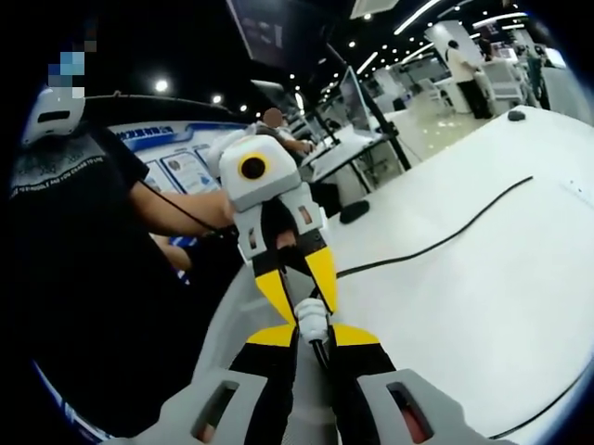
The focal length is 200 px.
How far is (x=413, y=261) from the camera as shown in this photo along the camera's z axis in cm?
31.0

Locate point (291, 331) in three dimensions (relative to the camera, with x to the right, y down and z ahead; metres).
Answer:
(-0.007, 0.055, 0.097)

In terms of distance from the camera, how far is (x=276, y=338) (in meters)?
0.085

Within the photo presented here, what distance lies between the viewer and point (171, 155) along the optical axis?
170.3 centimetres

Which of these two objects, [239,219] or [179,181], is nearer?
[239,219]

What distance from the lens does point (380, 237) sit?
0.419 m

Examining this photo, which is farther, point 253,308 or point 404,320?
point 253,308

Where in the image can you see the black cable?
[319,357]

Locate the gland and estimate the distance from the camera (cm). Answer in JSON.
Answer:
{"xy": [312, 317], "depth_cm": 11.5}

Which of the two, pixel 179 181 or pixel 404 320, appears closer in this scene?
pixel 404 320

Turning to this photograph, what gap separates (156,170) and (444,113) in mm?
5151

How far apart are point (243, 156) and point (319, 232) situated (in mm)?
89

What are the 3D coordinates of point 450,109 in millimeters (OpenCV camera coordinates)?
(3037, -2531, 2672)

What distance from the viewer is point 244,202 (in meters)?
0.169

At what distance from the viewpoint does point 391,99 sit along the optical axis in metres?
3.776

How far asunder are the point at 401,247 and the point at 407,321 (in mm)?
162

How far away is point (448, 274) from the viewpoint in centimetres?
24.0

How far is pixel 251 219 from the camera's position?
0.179 metres

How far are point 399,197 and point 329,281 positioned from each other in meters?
0.442
